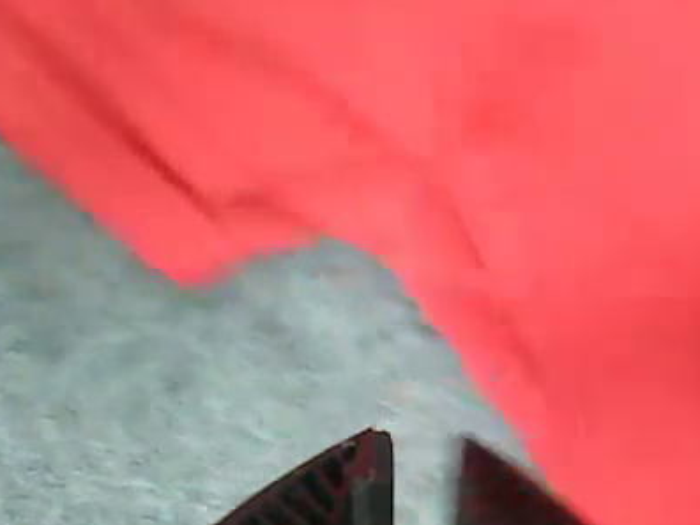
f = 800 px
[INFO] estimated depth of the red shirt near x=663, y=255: 17 cm
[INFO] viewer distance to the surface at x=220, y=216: 18 cm
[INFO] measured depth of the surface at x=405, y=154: 17 cm
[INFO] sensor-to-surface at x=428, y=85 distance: 17 cm
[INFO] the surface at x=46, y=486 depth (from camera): 21 cm
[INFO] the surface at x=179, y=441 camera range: 20 cm
